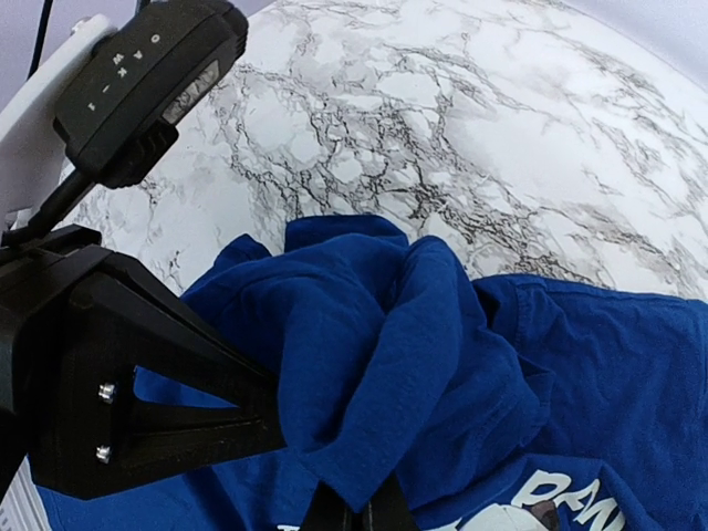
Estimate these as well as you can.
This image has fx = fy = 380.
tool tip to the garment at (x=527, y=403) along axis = 39 mm.
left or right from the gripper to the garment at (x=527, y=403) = Right.
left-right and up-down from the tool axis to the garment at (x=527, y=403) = Right 75 mm, down 27 mm.
